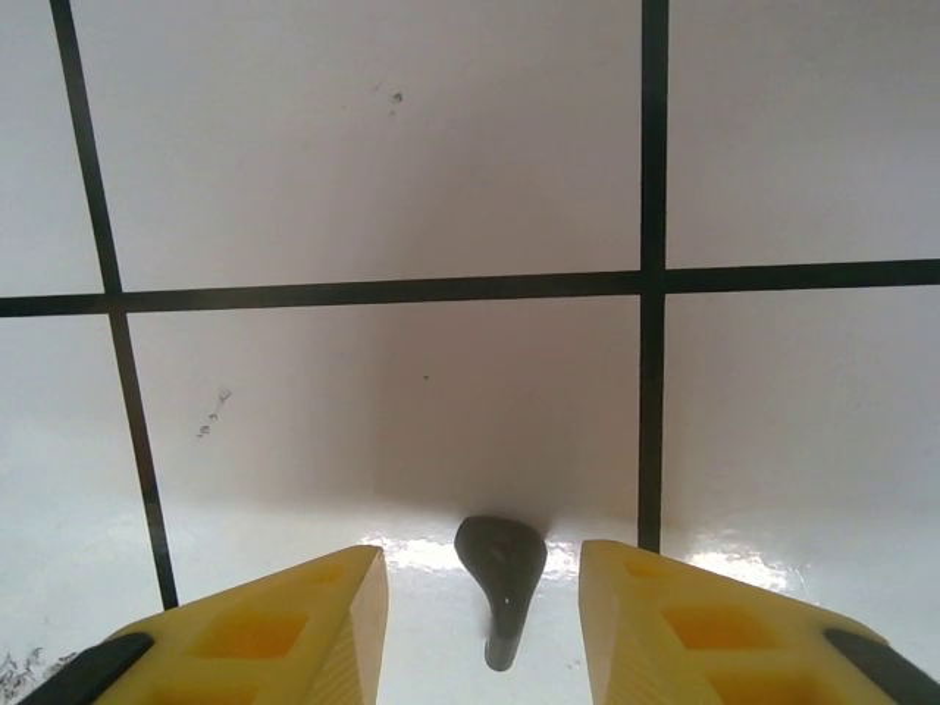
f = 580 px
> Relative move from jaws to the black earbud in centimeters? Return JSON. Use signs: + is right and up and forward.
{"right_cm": 0.3, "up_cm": -0.8, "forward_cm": 0.6}
